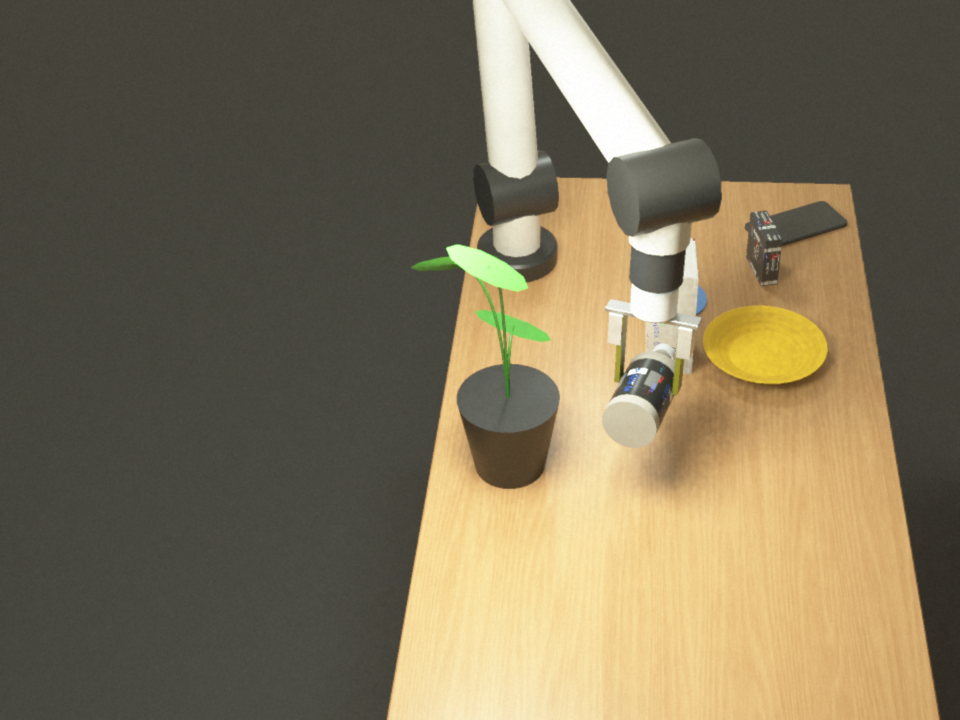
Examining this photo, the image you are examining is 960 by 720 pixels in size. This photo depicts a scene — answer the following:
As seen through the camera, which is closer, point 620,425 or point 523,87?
point 620,425

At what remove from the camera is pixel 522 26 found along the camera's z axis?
6.283 feet

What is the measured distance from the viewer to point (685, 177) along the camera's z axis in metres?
1.67

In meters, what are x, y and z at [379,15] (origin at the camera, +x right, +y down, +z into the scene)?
(-0.301, -1.032, 4.421)

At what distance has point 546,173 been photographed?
2.19m

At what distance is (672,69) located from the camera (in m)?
4.11

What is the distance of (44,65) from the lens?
4258 millimetres

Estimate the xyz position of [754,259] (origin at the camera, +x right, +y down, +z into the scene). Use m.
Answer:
(0.420, -0.154, 2.256)

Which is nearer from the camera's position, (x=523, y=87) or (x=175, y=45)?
(x=523, y=87)

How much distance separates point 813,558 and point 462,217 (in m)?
1.92

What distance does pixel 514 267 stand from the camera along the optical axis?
224.7 centimetres

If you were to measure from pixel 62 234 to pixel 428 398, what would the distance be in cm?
111.3

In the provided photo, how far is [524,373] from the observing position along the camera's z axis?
192.4 centimetres

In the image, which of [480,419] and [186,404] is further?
[186,404]

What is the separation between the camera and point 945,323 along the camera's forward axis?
126.69 inches

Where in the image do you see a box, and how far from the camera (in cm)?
(764,248), 219.8 cm

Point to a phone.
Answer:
(806, 222)

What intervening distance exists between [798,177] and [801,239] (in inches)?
55.33

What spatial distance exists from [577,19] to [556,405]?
490mm
